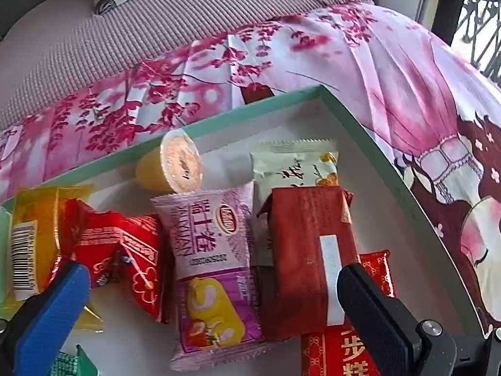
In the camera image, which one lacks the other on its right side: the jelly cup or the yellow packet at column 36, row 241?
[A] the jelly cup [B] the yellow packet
[A]
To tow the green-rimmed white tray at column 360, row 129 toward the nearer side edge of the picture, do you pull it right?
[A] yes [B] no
[A]
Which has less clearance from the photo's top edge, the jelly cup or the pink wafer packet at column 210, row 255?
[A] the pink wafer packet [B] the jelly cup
[B]
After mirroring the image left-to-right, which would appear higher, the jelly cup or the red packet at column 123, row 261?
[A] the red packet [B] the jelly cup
[B]
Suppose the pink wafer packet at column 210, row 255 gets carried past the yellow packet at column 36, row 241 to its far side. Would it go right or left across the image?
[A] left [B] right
[A]
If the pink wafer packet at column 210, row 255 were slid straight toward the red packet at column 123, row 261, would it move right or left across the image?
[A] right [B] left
[B]
